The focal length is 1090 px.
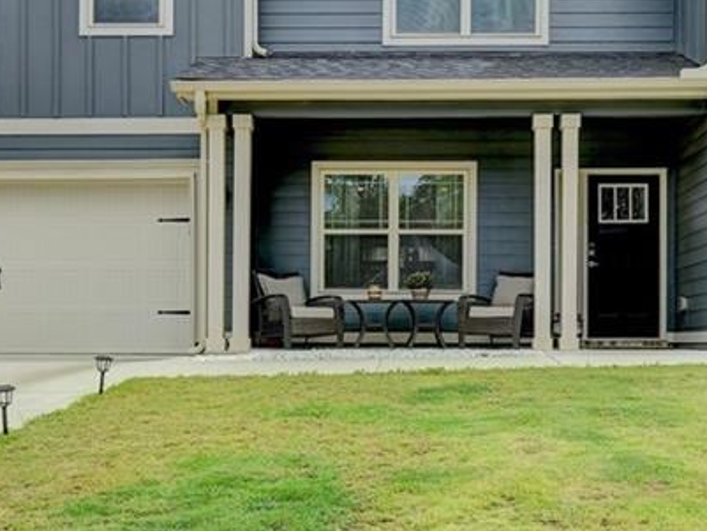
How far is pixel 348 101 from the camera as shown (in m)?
11.0

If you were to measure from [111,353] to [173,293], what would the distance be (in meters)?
0.94

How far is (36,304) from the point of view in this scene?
1242cm

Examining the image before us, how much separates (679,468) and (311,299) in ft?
24.0

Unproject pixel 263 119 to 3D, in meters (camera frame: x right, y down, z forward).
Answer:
(-0.99, -1.62, 11.96)

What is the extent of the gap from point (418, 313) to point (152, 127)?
363 centimetres

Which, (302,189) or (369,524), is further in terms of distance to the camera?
(302,189)

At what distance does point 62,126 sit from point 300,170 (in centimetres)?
270

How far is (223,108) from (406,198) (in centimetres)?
248

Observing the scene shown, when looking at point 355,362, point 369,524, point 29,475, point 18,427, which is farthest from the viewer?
point 355,362

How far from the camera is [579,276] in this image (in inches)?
504

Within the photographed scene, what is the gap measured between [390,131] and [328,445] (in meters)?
6.92

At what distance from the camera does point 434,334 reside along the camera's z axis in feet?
40.4

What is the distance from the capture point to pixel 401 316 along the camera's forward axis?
12.4 meters

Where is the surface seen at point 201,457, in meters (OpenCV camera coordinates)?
(-0.81, 1.03, 6.03)

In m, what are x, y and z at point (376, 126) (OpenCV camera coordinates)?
(0.27, -1.63, 12.61)

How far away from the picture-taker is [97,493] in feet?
17.8

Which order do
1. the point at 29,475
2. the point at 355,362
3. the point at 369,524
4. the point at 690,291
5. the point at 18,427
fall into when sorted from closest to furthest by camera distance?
the point at 369,524 < the point at 29,475 < the point at 18,427 < the point at 355,362 < the point at 690,291

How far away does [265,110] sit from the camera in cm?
1127

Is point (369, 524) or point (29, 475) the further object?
point (29, 475)

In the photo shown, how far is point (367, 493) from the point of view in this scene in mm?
5215

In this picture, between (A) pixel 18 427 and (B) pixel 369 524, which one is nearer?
(B) pixel 369 524

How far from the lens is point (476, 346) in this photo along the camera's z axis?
11.9m
